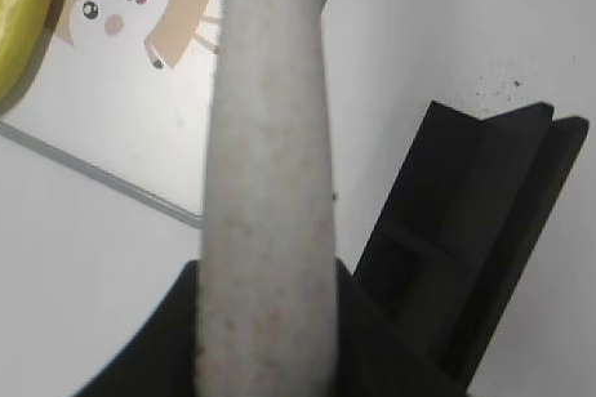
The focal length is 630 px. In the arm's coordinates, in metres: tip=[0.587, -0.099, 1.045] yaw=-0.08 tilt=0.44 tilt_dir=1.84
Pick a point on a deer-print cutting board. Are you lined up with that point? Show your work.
Deer-print cutting board: pixel (169, 103)
Going straight down, the gripper lands at: (266, 308)
Error right in the image ≈ -0.095 m
Error up in the image ≈ 0.065 m
Image right, in the arm's axes = (cos(yaw), sin(yaw)) = (cos(-0.08), sin(-0.08)) = (0.997, -0.080)
Image up, in the arm's axes = (-sin(yaw), cos(yaw)) = (0.080, 0.997)
Move = error right · image right + error up · image up = -0.095 · (0.997, -0.080) + 0.065 · (0.080, 0.997) = (-0.090, 0.072) m
New position = tip + move = (0.587, -0.099) + (-0.090, 0.072) = (0.497, -0.027) m
Distance to move = √((-0.090)² + 0.072²) = 0.115 m
Lined up (within 0.02 m)? 0.115 ≥ 0.02, so no
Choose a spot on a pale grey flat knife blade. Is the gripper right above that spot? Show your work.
Pale grey flat knife blade: pixel (267, 148)
Going straight down, the gripper lands at: (266, 308)
Error right in the image ≈ 0.007 m
Error up in the image ≈ 0.030 m
Image right, in the arm's axes = (cos(yaw), sin(yaw)) = (cos(-0.08), sin(-0.08)) = (0.997, -0.080)
Image up, in the arm's axes = (-sin(yaw), cos(yaw)) = (0.080, 0.997)
Move = error right · image right + error up · image up = 0.007 · (0.997, -0.080) + 0.030 · (0.080, 0.997) = (0.009, 0.029) m
New position = tip + move = (0.587, -0.099) + (0.009, 0.029) = (0.596, -0.070) m
Distance to move = √(0.009² + 0.029²) = 0.030 m
Lined up (within 0.02 m)? 0.030 ≥ 0.02, so no
